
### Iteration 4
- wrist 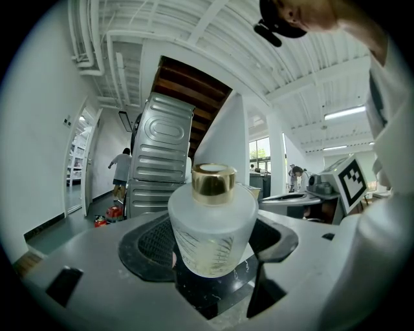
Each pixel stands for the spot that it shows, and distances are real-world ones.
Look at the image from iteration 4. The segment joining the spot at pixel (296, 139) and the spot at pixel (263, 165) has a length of 4.00 m.

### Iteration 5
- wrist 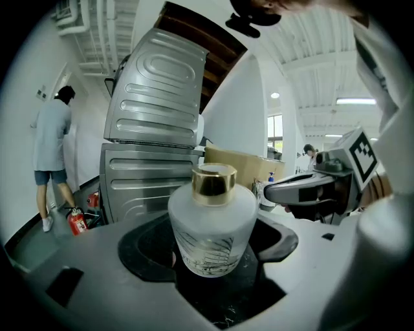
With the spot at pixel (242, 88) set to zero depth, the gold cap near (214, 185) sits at -1.08 m.
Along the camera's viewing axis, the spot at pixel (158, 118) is 0.41 m out.
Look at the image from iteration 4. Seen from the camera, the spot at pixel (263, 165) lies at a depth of 6.75 m.
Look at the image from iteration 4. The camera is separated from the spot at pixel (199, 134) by 2.20 m.
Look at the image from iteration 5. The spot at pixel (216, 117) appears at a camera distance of 1.60 m.
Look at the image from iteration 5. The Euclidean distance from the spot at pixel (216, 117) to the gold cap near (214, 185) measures 1.75 m.
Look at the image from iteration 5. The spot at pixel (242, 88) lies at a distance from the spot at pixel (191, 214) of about 1.64 m.
